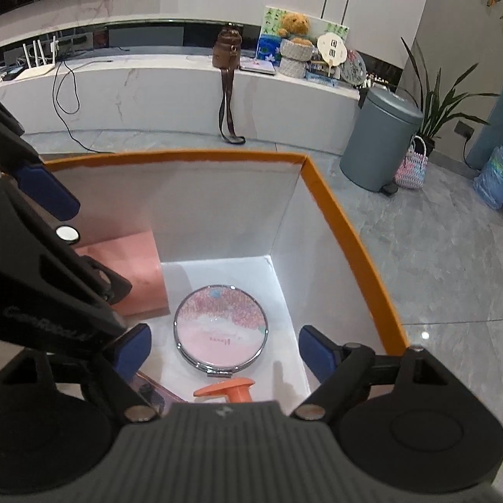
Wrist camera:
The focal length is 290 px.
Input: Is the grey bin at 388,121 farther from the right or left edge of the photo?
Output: left
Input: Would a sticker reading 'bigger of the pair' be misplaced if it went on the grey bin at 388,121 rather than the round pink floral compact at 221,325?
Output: no
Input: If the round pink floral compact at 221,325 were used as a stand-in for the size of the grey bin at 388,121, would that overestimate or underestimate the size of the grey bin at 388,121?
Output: underestimate
